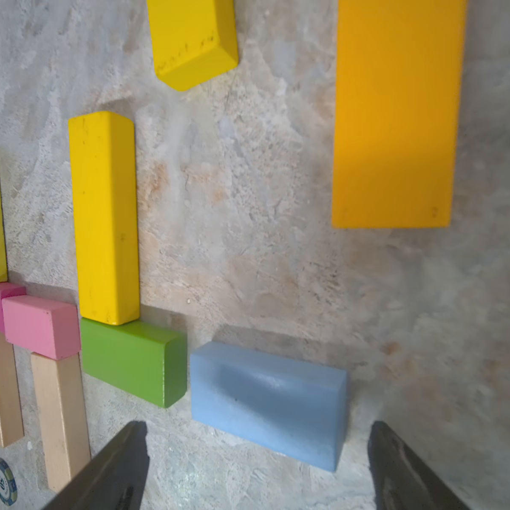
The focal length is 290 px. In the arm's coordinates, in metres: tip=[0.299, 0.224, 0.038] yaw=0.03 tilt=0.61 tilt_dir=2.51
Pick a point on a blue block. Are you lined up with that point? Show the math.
Blue block: pixel (267, 404)
Going straight down, the gripper lands at: (268, 418)
Offset right in the picture: about -0.001 m
Offset up in the picture: about 0.004 m
Picture right, in the arm's axes = (cos(yaw), sin(yaw)) = (cos(0.03), sin(0.03)) = (1.000, 0.030)
Picture up, in the arm's axes = (-sin(yaw), cos(yaw)) = (-0.030, 1.000)
Move = offset right * picture right + offset up * picture up = -0.001 * (1.000, 0.030) + 0.004 * (-0.030, 1.000) = (-0.001, 0.004) m
Target = tip + move = (0.299, 0.224) + (-0.001, 0.004) = (0.298, 0.228) m
Distance to move = sqrt((-0.001)^2 + 0.004^2) = 0.004 m
Lined up (within 0.02 m)? 0.004 < 0.02, so yes
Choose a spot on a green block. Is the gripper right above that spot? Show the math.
Green block: pixel (131, 364)
Going straight down, the gripper lands at: (268, 418)
Offset right in the picture: about -0.071 m
Offset up in the picture: about 0.003 m
Picture right, in the arm's axes = (cos(yaw), sin(yaw)) = (cos(0.03), sin(0.03)) = (1.000, 0.030)
Picture up, in the arm's axes = (-sin(yaw), cos(yaw)) = (-0.030, 1.000)
Move = offset right * picture right + offset up * picture up = -0.071 * (1.000, 0.030) + 0.003 * (-0.030, 1.000) = (-0.071, 0.001) m
Target = tip + move = (0.299, 0.224) + (-0.071, 0.001) = (0.228, 0.225) m
Distance to move = sqrt((-0.071)^2 + 0.001^2) = 0.071 m
Lined up (within 0.02 m)? 0.071 >= 0.02, so no
